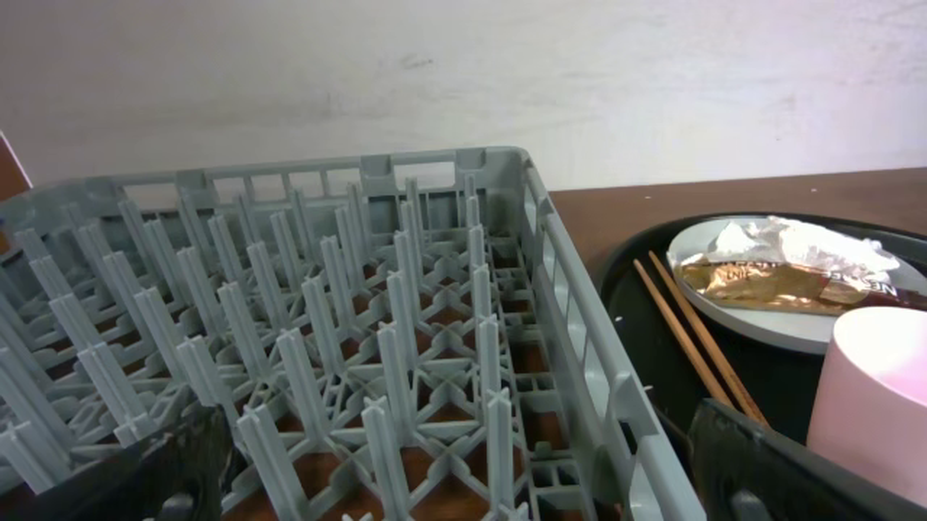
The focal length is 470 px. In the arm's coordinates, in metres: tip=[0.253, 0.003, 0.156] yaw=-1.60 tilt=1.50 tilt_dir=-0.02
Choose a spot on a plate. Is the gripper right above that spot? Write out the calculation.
Plate: pixel (797, 332)
Where the gripper would land: below the picture
Gap right in the picture ≈ 0.242 m
Gap up in the picture ≈ 0.213 m
Picture right, in the arm's axes = (cos(yaw), sin(yaw)) = (cos(-1.60), sin(-1.60)) = (-0.029, -1.000)
Picture up, in the arm's axes = (-sin(yaw), cos(yaw)) = (1.000, -0.029)
Move = gap right × picture right + gap up × picture up = 0.242 × (-0.029, -1.000) + 0.213 × (1.000, -0.029) = (0.206, -0.248) m
New position = tip + move = (0.253, 0.003) + (0.206, -0.248) = (0.459, -0.245) m
Distance to move = √(0.206² + (-0.248)²) = 0.322 m
Lined up (within 0.02 m)? 0.322 ≥ 0.02, so no
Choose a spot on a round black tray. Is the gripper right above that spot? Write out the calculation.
Round black tray: pixel (777, 371)
Where the gripper would land: below the picture
Gap right in the picture ≈ 0.206 m
Gap up in the picture ≈ 0.175 m
Picture right, in the arm's axes = (cos(yaw), sin(yaw)) = (cos(-1.60), sin(-1.60)) = (-0.029, -1.000)
Picture up, in the arm's axes = (-sin(yaw), cos(yaw)) = (1.000, -0.029)
Move = gap right × picture right + gap up × picture up = 0.206 × (-0.029, -1.000) + 0.175 × (1.000, -0.029) = (0.169, -0.211) m
New position = tip + move = (0.253, 0.003) + (0.169, -0.211) = (0.422, -0.208) m
Distance to move = √(0.169² + (-0.211)²) = 0.270 m
Lined up (within 0.02 m)? 0.270 ≥ 0.02, so no
